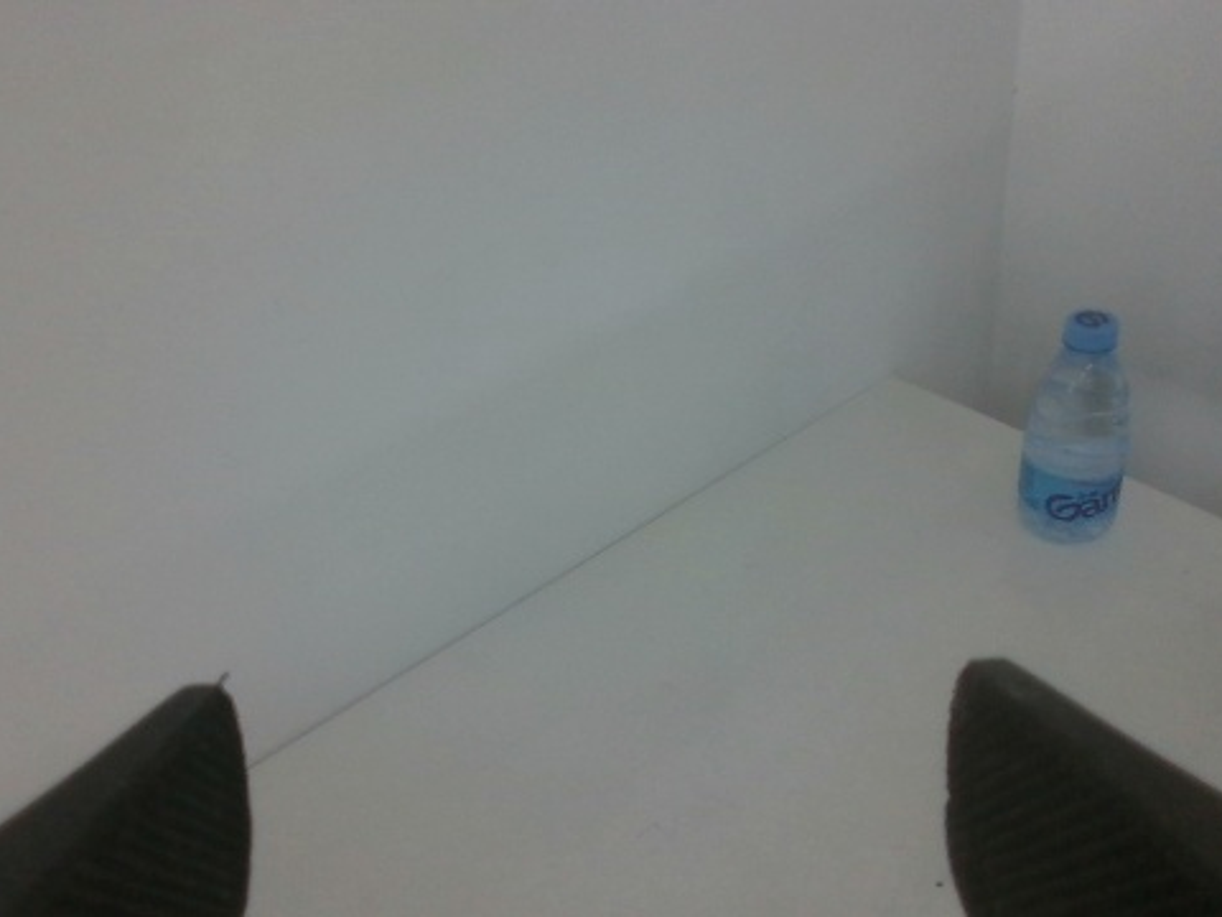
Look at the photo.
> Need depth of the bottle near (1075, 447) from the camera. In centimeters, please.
74.7 centimeters
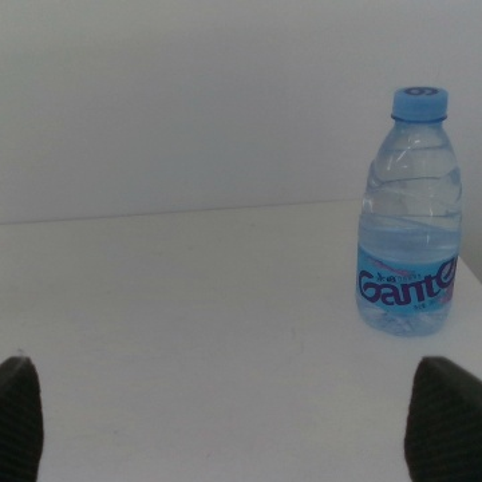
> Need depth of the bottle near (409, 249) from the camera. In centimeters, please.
37.9 centimeters
